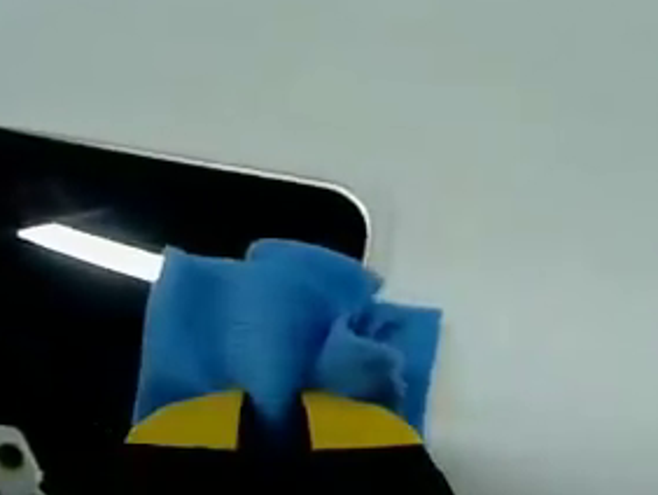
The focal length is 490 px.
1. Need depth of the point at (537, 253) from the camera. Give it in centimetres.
The camera sees the point at (537, 253) at a depth of 14.5 centimetres.
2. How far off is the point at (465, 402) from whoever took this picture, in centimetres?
The depth of the point at (465, 402) is 13.4 centimetres.
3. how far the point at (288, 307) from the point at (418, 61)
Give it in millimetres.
The point at (288, 307) and the point at (418, 61) sit about 107 millimetres from each other.
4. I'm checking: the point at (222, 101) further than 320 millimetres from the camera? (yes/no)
no
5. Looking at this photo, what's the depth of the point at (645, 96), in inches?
The range from the camera to the point at (645, 96) is 6.2 inches.
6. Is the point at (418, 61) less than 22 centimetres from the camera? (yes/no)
yes
